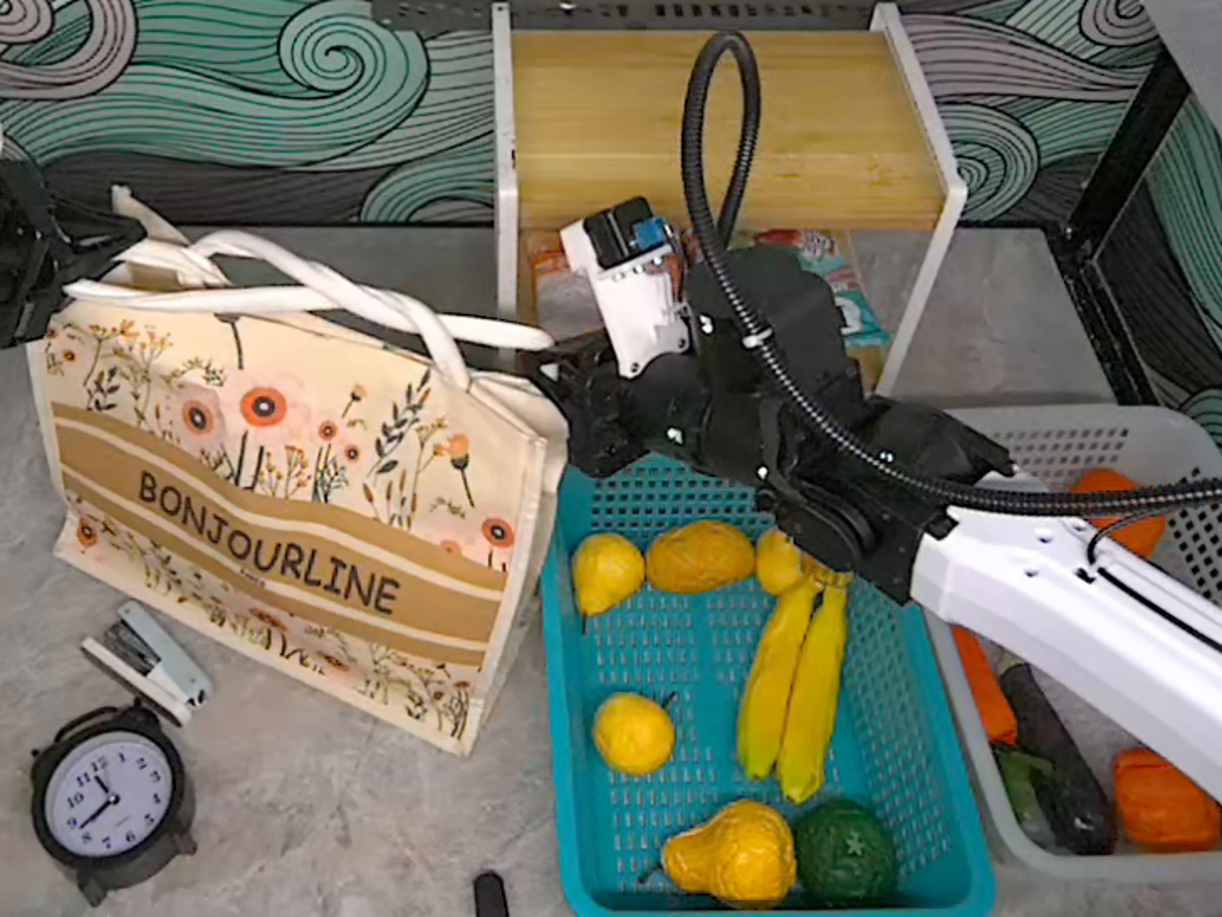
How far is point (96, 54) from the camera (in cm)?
112.4
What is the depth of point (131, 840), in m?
0.826
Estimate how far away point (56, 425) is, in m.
0.860
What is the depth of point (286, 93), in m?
1.158
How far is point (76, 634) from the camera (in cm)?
95.4
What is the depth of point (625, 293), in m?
0.670
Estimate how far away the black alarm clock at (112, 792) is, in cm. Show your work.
Edge pixels: (39, 825), (184, 759)
True size ≈ 10.8 cm
Size in the image = √((184 − 39)² + (825 − 759)²) = 159 px
Focal length ≈ 1220 px
Distance = focal length × true size ÷ size in the image = 1220 × 10.8 ÷ 159 = 82.9 cm
